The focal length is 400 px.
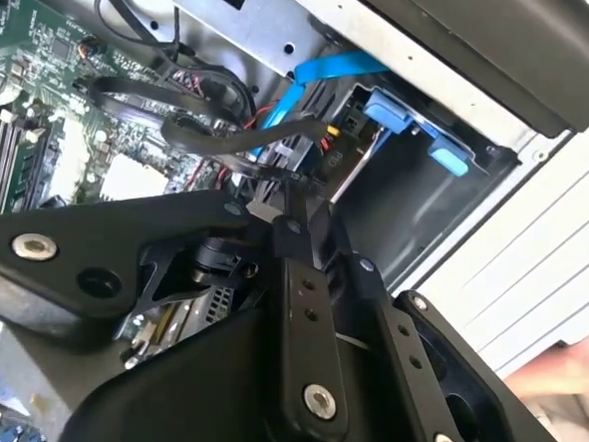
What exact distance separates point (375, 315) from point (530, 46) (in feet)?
0.326

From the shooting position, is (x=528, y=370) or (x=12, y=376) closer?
(x=12, y=376)

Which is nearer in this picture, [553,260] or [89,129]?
[89,129]

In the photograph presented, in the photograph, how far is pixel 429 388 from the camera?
3.14 inches

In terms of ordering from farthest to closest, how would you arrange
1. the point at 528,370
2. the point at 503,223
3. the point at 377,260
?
1. the point at 528,370
2. the point at 503,223
3. the point at 377,260

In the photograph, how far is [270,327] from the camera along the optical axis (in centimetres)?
8.6

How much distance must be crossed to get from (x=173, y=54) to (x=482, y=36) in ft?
0.695

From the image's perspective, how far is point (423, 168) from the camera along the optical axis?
22.7 cm

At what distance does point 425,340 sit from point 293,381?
0.184 feet

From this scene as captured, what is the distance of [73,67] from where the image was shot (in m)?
0.285

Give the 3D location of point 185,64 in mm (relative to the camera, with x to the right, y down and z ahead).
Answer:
(-76, -109, 274)

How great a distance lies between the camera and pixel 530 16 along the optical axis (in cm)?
12.1

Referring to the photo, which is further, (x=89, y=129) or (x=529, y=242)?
(x=529, y=242)

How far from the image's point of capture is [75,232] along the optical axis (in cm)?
7.8

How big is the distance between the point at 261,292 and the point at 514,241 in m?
0.325

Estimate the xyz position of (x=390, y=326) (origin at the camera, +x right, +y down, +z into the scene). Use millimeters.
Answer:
(23, 25, 94)

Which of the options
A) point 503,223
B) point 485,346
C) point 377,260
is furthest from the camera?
point 485,346

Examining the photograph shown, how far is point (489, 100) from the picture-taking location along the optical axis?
0.439 feet

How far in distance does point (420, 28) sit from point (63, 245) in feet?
0.385

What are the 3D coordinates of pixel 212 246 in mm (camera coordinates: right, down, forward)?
(-22, 7, 106)

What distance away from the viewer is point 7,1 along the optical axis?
0.267 m

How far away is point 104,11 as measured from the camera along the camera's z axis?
0.902ft

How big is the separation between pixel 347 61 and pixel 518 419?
0.120 m
